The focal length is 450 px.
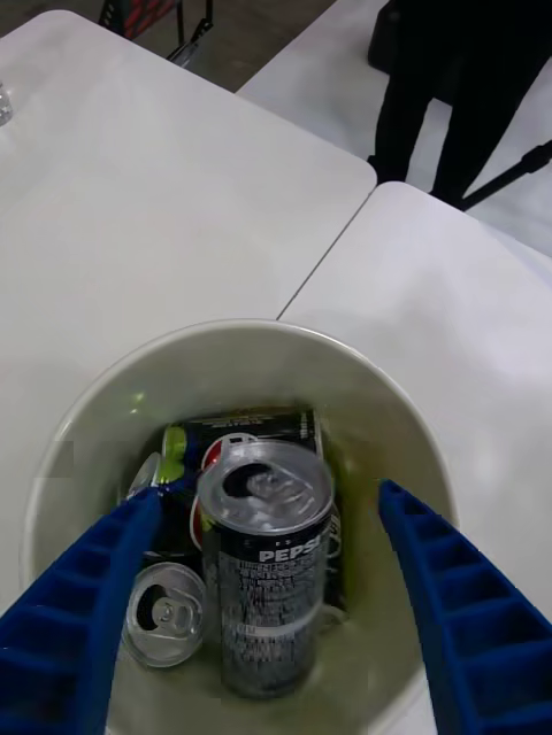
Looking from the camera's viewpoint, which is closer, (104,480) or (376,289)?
(104,480)

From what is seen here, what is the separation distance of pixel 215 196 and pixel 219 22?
2.05 meters

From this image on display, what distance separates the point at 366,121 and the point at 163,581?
6.597ft

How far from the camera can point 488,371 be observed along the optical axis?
512 millimetres

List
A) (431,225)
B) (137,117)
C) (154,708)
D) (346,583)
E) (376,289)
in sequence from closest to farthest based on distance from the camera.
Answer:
(154,708), (346,583), (376,289), (431,225), (137,117)

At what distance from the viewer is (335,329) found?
20.42 inches

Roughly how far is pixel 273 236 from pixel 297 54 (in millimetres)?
1912

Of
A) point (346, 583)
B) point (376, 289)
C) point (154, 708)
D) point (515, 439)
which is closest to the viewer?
point (154, 708)

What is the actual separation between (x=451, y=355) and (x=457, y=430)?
0.292 ft

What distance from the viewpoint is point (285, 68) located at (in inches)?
77.18

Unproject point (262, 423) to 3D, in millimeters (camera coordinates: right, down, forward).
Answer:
(-8, 35, 300)

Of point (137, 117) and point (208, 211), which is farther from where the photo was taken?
point (137, 117)

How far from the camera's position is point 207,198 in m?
0.58

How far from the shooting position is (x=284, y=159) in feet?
2.04

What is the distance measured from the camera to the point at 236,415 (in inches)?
12.39

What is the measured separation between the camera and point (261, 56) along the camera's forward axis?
198.4 centimetres

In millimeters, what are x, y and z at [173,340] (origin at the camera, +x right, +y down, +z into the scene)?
(-55, -16, 246)

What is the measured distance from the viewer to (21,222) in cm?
54.5

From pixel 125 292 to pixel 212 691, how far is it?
16.02 inches

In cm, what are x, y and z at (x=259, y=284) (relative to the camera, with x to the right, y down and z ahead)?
(-1.8, -10.2, 53.6)

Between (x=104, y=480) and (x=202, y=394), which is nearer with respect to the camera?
(x=104, y=480)

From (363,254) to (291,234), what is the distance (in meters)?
0.09

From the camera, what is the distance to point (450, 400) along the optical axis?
49.5 centimetres
